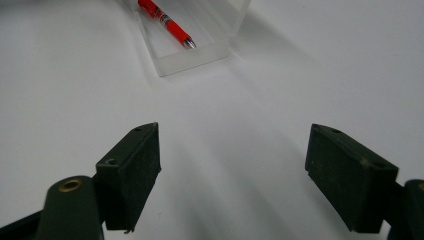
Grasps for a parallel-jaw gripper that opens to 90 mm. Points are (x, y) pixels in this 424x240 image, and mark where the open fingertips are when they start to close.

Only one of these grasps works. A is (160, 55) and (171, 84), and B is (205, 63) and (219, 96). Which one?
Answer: A

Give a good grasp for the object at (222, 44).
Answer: [[184, 82], [209, 41]]

